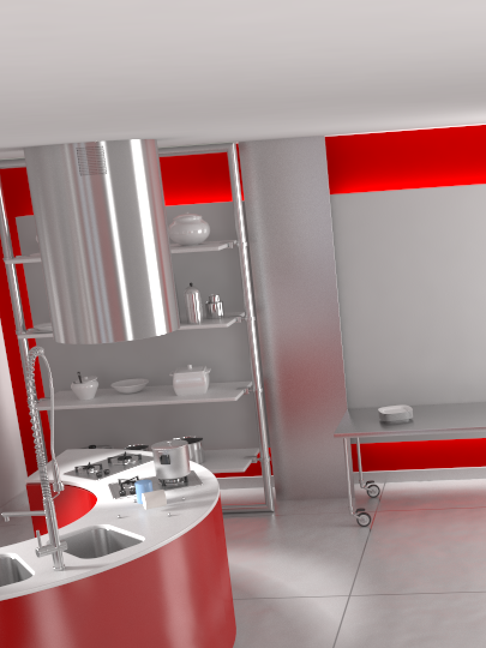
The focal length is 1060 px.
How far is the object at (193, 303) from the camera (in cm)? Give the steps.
Edge pixels: (190, 282), (196, 324)
Actual size: about 28.9 cm
Size in the image = sqrt((196 - 190)^2 + (324 - 282)^2) = 42 px
Distance = focal length * actual size / size in the image = 1060 * 28.9 / 42 = 729.4 cm
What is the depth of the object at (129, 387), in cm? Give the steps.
Edge pixels: (111, 386), (148, 383)
Actual size: about 27.1 cm
Size in the image = sqrt((148 - 111)^2 + (386 - 383)^2) = 37 px
Distance = focal length * actual size / size in the image = 1060 * 27.1 / 37 = 776.4 cm
